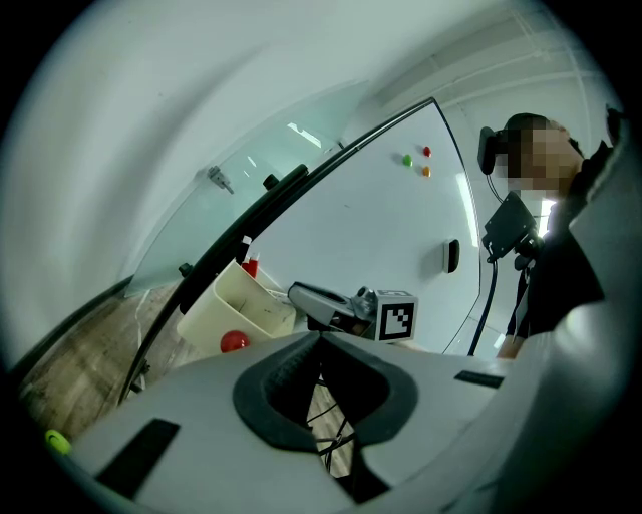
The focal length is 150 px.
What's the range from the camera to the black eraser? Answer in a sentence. Its depth is about 38.7 centimetres.
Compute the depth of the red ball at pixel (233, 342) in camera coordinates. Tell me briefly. Somewhere near 13.0 centimetres.
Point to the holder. (242, 306)
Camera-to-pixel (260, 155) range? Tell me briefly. Estimated at 82.8 centimetres.
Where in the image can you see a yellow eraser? This image doesn't seem to have a yellow eraser in it.
